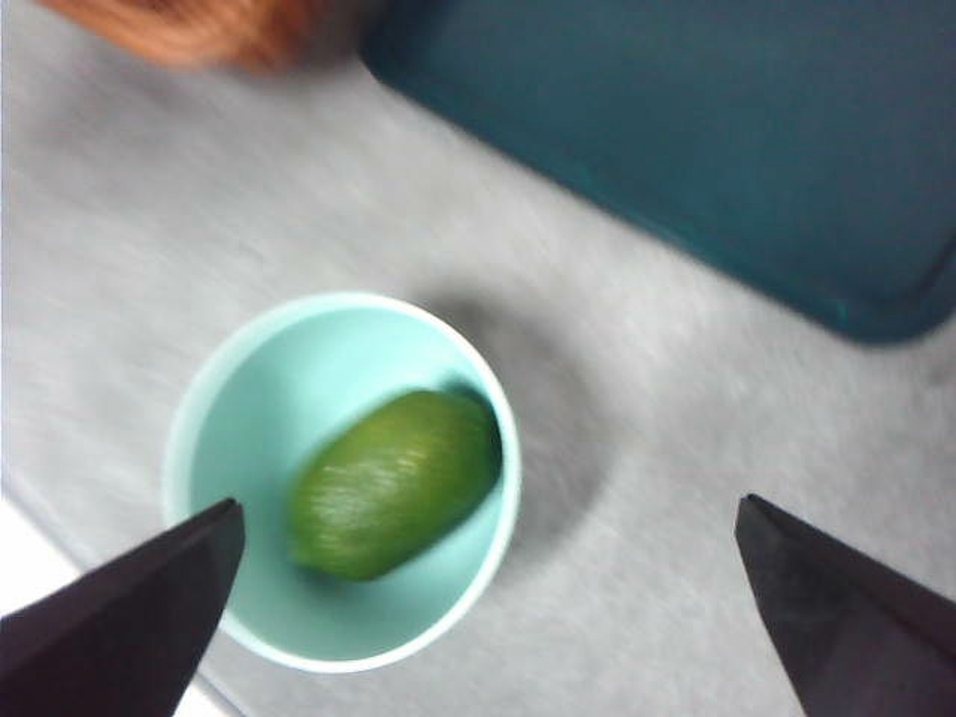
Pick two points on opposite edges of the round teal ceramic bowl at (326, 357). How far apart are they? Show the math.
Real span ≈ 12.2 cm
Edges: (260, 317), (433, 639)
Apparent span = √((433 − 260)² + (639 − 317)²) = 366 px
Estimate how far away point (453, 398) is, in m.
0.24
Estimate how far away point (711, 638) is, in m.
0.24
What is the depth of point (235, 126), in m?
0.33
